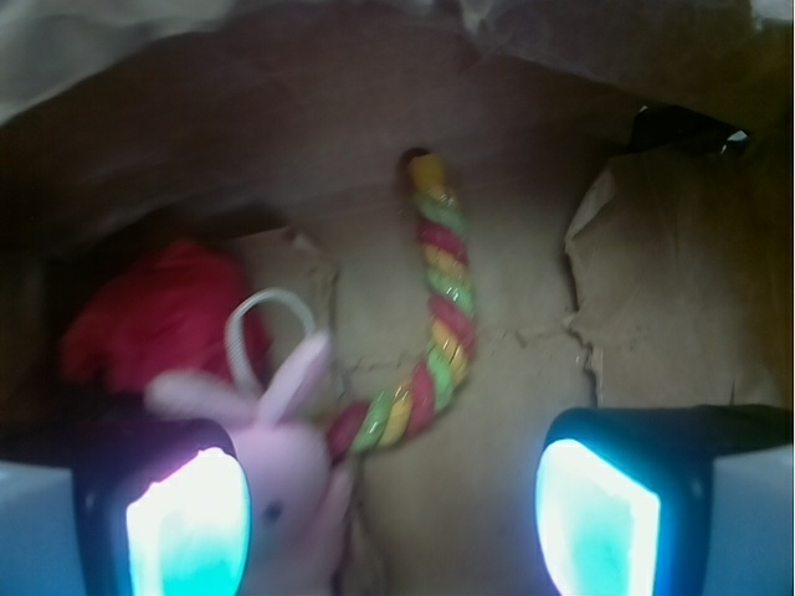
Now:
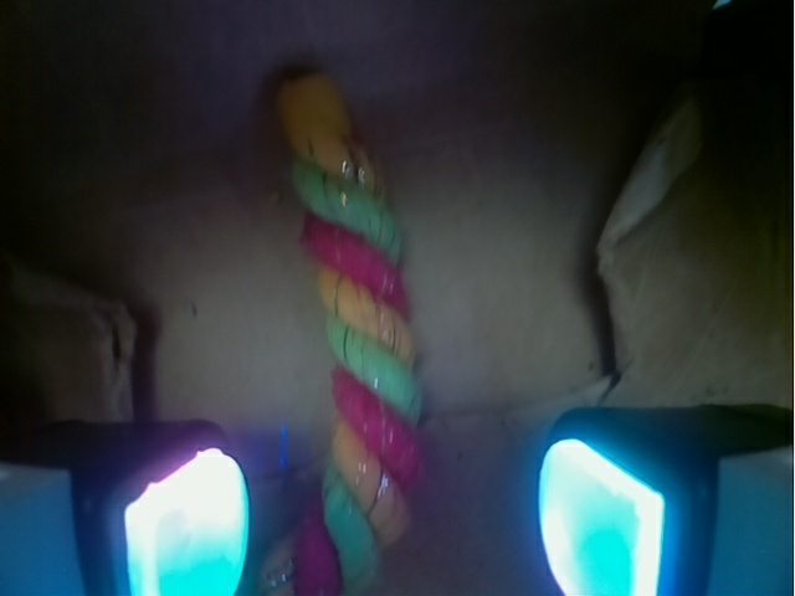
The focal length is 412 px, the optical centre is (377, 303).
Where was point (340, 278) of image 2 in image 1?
[439, 249]
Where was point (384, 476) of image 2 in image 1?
[459, 345]
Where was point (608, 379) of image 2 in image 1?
[574, 313]
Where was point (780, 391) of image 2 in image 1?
[687, 331]
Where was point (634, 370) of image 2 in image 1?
[589, 309]
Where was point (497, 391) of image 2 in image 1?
[514, 316]
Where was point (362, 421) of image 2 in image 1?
[447, 318]
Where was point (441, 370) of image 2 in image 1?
[484, 303]
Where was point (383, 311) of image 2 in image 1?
[459, 266]
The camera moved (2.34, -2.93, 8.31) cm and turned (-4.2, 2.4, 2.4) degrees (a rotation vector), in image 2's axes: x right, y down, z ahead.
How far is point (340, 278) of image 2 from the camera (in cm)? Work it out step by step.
Match in image 1: (439, 249)
Lens distortion: small
Without the rotation = (439, 249) rotated by (4.2, -2.4, -2.4) degrees = (419, 216)
Shift in x = 419 − 340 = 79 px
Pixels from centre = 419 − 377 = 42 px
Depth = (focal length × move right − pixels from centre × move ahead) / shift = (412 × 2.34 − 42 × 8.31) / 79 = (964.08 − 349.02) / 79 = 615.06 / 79 = 7.8 cm
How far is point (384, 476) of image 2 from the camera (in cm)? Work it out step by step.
Match in image 1: (459, 345)
Lens distortion: small
Without the rotation = (459, 345) rotated by (4.2, -2.4, -2.4) degrees = (442, 311)
Shift in y = 311 − 476 = -165 px
Pixels from centre = 311 − 303 = 8 px
Depth = (focal length × move down − pixels from centre × move ahead) / shift = (412 × (-2.93) − 8 × 8.31) / (-165) = (-1207.16 − 66.48) / (-165) = -1273.64 / (-165) = 7.7 cm
